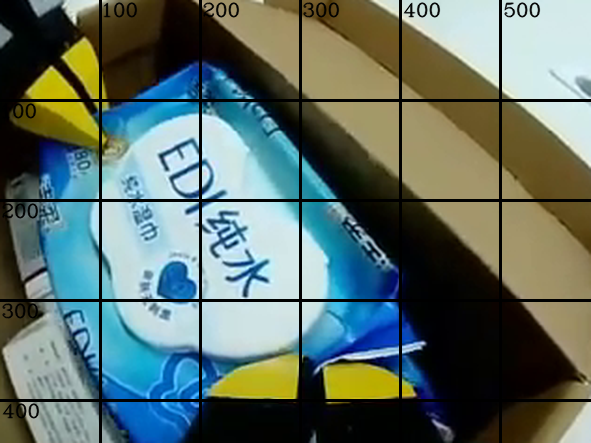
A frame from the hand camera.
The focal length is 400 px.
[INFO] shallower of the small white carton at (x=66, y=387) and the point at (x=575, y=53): small white carton at (x=66, y=387)
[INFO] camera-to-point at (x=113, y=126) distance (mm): 169
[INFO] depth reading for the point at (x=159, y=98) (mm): 176
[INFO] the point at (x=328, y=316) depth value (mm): 126
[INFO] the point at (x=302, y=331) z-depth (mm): 122
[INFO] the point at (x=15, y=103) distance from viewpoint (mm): 128
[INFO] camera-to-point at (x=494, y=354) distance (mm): 114
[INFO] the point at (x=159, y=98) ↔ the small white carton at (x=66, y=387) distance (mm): 135
